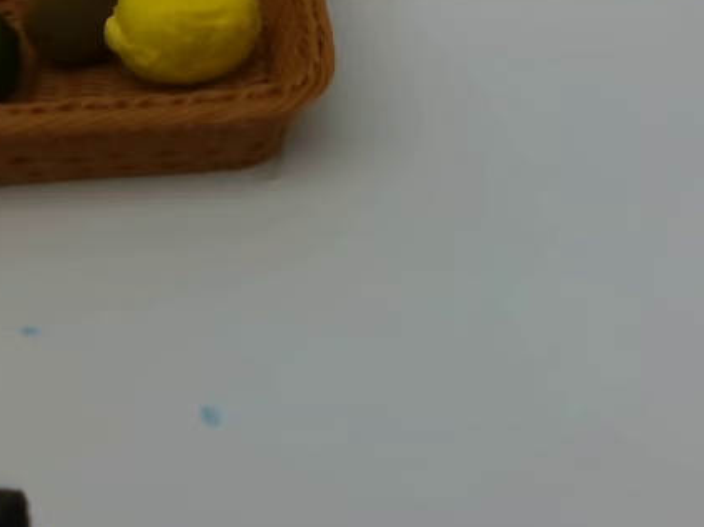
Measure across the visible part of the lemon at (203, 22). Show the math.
Physical size ≈ 8.4 cm
Opposite edges: (107, 22), (260, 22)
Size in the image = 260 - 107 = 153 px
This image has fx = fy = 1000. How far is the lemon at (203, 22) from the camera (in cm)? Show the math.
Distance = focal length * physical size / size in the image = 1000 * 8.4 / 153 = 54.9 cm
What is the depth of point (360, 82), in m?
0.61
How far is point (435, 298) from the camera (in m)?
0.49
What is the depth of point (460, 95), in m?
0.60
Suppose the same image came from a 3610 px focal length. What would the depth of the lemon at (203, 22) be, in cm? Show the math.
Distance = focal length * physical size / size in the image = 3610 * 8.4 / 153 = 198.2 cm
